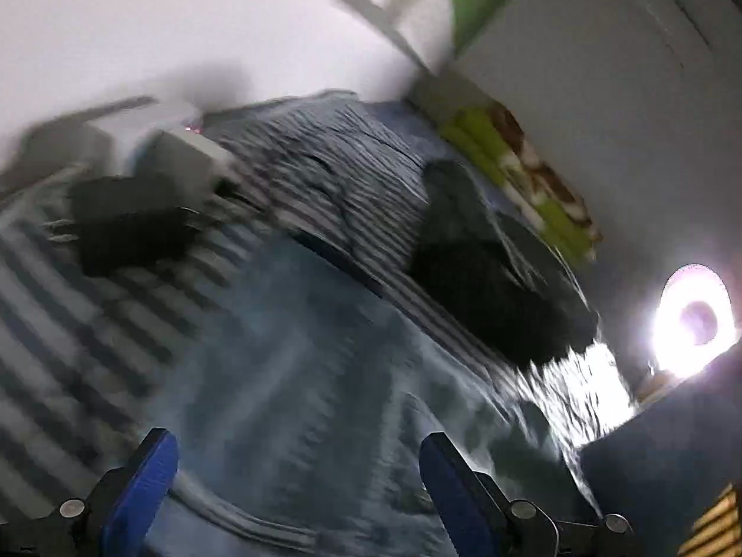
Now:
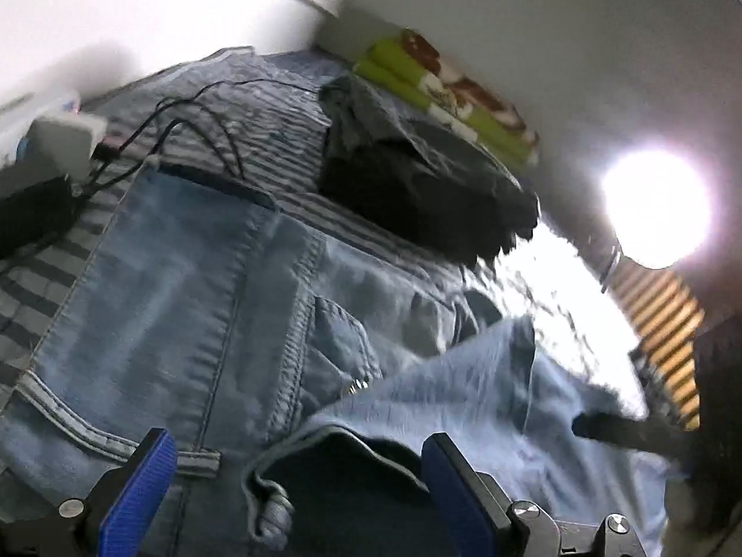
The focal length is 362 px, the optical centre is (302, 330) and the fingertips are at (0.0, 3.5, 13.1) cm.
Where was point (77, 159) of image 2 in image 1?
[195, 186]
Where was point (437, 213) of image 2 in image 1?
[510, 318]
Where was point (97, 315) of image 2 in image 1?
[214, 375]
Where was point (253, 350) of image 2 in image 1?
[351, 437]
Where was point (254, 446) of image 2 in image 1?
[344, 527]
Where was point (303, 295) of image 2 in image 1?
[397, 390]
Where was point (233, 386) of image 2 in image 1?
[331, 469]
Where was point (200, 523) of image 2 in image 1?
out of view
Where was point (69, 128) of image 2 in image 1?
[191, 151]
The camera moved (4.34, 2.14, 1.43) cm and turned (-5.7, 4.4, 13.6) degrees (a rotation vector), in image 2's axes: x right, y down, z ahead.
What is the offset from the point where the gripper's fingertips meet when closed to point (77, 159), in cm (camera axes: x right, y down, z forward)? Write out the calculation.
Same point in image 1: (195, 186)
Lens distortion: too large to triangulate
Depth by eye ≈ 19.7 cm
Right of the camera ≈ -15.9 cm
Down from the camera ≈ -12.1 cm
From the fingertips = (right, down, depth) - fingertips = (-15.9, -12.1, 19.7) - (0.0, 3.5, 13.1) = (-15.9, -15.6, 6.6) cm
If I closed now, would that point be between the fingertips? no
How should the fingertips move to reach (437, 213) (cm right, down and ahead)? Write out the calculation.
Same point in image 1: (510, 318)
Lens distortion: too large to triangulate
Depth by eye ≈ 31.5 cm
Right of the camera ≈ 12.8 cm
Down from the camera ≈ -11.2 cm
From the fingertips = (right, down, depth) - fingertips = (12.8, -11.2, 31.5) - (0.0, 3.5, 13.1) = (12.8, -14.7, 18.4) cm
If I closed now, would that point be between the fingertips? no
